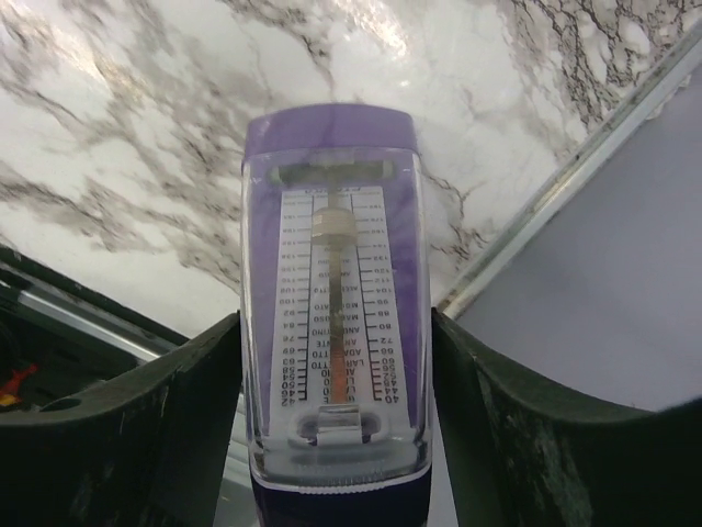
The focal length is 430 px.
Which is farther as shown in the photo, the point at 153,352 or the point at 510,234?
the point at 153,352

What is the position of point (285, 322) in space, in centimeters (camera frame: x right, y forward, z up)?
(-2.0, 12.3, -1.6)

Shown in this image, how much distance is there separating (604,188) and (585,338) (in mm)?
98

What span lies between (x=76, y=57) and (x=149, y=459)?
0.228 m

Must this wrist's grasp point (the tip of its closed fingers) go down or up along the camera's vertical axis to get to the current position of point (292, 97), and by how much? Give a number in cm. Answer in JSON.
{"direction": "up", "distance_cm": 11.2}

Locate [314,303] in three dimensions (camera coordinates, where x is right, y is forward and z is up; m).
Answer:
(-0.012, 0.126, -0.011)

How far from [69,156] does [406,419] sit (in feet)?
0.787

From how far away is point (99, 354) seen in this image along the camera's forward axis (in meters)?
0.299

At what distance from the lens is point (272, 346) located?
0.396ft

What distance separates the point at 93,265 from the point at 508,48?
0.280m

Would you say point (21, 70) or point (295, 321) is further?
point (21, 70)

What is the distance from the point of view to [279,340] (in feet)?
0.397

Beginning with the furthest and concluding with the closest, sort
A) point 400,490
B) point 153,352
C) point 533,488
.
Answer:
point 153,352 > point 400,490 > point 533,488

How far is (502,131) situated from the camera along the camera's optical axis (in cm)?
25.2

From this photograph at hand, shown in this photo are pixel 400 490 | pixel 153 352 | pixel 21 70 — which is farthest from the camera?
pixel 153 352

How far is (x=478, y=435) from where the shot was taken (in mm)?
90

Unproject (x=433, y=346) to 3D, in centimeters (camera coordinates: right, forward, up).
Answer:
(2.5, 13.7, -2.6)

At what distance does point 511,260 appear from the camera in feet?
0.983

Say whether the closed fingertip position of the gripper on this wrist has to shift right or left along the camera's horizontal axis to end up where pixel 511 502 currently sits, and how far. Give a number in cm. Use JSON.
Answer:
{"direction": "right", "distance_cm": 3.3}

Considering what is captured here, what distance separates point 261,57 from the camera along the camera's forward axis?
0.226 meters

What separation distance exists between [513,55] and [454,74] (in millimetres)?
34

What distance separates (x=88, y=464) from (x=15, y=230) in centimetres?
26.7

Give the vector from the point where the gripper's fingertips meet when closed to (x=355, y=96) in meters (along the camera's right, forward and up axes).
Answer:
(0.007, 0.089, 0.114)

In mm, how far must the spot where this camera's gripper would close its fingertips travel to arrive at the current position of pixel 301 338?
29

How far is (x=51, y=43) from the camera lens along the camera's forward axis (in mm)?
217

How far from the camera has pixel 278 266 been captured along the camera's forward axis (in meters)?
0.130

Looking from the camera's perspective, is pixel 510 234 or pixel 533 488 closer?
pixel 533 488
